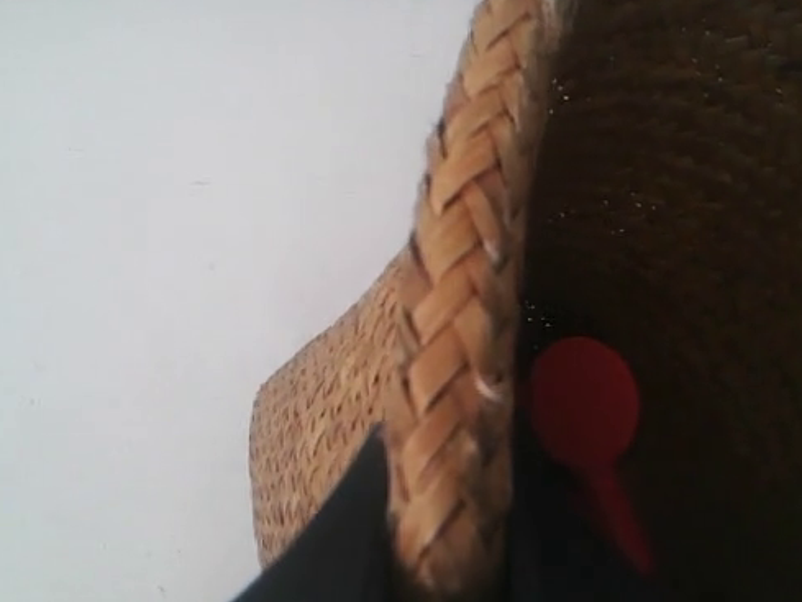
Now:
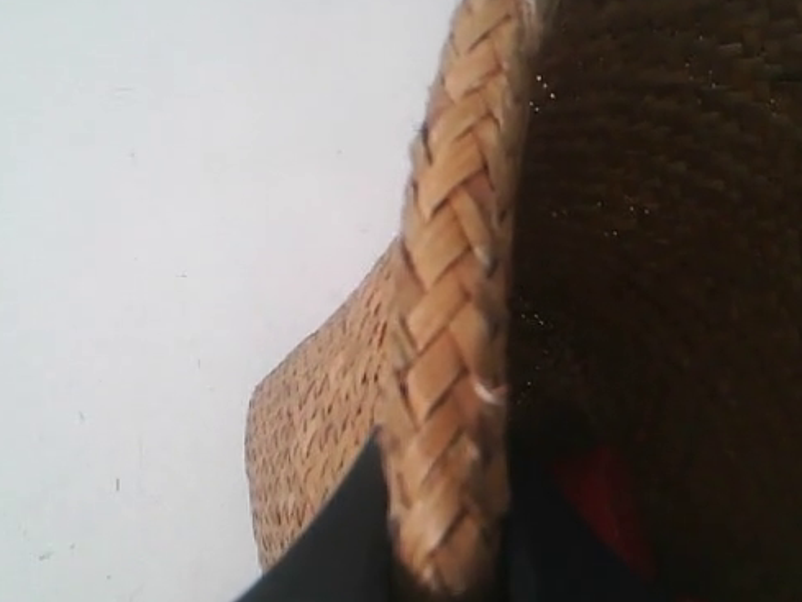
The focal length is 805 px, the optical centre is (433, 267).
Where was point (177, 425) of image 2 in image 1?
hidden
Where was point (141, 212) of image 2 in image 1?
[208, 328]
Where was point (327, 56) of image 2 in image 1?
[401, 123]
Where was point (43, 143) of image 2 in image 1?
[103, 242]
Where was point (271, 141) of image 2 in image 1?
[343, 235]
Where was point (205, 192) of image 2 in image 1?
[274, 302]
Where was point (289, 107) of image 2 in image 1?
[361, 190]
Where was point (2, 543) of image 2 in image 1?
out of view
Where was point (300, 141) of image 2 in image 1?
[373, 235]
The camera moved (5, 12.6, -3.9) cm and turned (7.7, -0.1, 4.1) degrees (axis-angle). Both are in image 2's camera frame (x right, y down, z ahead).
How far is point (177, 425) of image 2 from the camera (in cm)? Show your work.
Same point in image 1: hidden, so can't triangulate
Depth: about 38.1 cm
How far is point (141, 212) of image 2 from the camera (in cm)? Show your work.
Same point in image 1: (208, 328)
Lens distortion: small
With the camera's turn undone = (208, 328) rotated by (-7.7, 0.1, -4.1) degrees = (214, 455)
Shift in y = 455 - 212 = 243 px
Pixels from centre = 455 - 267 = 188 px
Depth = (focal length * move down - pixels from centre * move ahead) / shift = (805 * 12.6 - 188 * (-3.9)) / 243 = (10143 - (-733.2)) / 243 = 10876.2 / 243 = 44.8 cm
